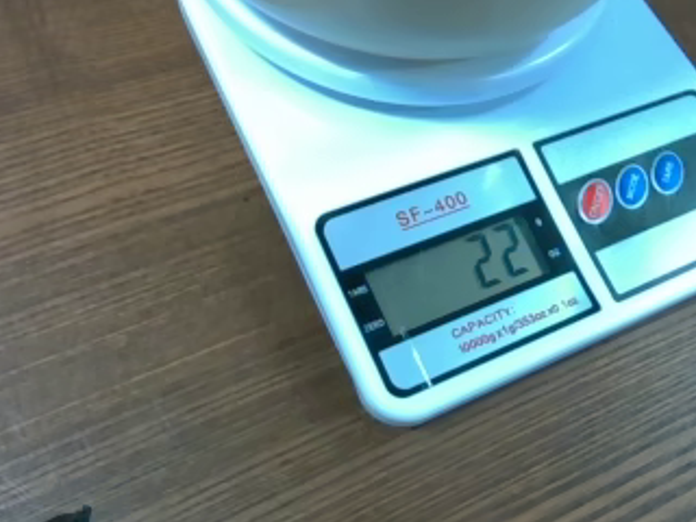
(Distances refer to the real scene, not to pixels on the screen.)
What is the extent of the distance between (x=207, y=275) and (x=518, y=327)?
93 mm

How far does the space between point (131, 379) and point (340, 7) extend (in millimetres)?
113

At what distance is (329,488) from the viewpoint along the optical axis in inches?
7.54

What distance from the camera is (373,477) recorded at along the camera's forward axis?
0.193 m

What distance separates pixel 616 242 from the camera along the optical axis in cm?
20.8

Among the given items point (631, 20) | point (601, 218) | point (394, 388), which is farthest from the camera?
point (631, 20)

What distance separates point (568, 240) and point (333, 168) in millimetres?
73

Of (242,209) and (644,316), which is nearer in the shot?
(644,316)

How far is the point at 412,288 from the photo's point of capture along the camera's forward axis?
0.197 metres

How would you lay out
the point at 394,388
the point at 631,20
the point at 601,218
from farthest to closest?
the point at 631,20
the point at 601,218
the point at 394,388

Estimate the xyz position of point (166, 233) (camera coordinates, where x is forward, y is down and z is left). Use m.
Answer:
(0.224, -0.008, 0.054)

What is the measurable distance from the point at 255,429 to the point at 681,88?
0.582 feet

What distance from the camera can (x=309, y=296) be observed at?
0.217 meters

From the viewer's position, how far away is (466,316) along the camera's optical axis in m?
0.195

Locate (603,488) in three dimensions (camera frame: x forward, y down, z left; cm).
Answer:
(19.4, 6.6, -7.4)

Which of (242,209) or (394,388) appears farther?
(242,209)

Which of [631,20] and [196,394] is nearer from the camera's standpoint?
[196,394]

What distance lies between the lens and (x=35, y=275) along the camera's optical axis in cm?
21.6

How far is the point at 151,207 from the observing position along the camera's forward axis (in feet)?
0.747

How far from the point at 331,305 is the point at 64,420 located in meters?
0.078

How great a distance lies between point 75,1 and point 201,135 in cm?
7.0

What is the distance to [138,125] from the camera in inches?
9.49

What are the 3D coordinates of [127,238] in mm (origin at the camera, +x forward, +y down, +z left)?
(223, -6, 65)
